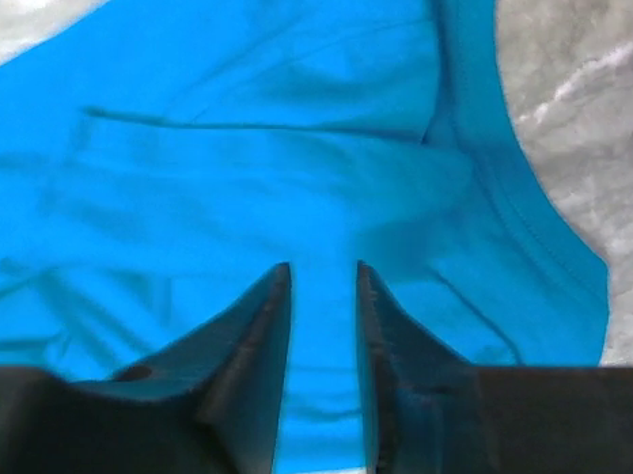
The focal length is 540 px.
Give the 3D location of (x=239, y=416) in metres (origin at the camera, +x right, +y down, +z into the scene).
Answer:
(-0.012, 0.028, 0.085)

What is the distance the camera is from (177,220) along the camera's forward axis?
0.249 m

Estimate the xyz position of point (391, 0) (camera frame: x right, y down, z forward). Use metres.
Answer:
(0.031, -0.097, 0.213)

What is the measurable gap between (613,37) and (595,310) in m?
0.116

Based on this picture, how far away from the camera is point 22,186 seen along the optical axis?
0.841ft

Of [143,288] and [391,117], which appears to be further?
[143,288]

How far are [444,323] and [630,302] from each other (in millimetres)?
82

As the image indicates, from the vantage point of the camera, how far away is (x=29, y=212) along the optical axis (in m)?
0.260

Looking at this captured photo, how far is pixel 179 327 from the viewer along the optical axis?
266mm

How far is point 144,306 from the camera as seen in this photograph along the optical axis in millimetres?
264

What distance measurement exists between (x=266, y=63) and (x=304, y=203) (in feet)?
0.204

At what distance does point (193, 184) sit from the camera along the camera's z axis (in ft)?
0.798

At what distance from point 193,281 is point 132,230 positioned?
0.123ft

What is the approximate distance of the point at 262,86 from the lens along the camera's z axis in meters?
0.229

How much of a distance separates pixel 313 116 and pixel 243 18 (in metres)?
0.051

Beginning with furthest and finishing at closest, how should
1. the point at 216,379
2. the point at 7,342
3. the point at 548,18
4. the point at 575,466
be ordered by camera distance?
the point at 7,342 → the point at 548,18 → the point at 216,379 → the point at 575,466

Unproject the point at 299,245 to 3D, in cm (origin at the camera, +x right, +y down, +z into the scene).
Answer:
(-0.7, 0.4, 24.3)

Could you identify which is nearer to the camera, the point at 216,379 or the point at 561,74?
the point at 216,379

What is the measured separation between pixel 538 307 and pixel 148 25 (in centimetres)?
21.1

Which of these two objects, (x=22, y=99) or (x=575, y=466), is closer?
(x=575, y=466)

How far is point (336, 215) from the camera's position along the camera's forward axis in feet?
0.775

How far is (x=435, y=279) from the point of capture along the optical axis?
23.9 cm

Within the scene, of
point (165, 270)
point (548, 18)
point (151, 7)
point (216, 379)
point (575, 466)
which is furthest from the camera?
point (165, 270)
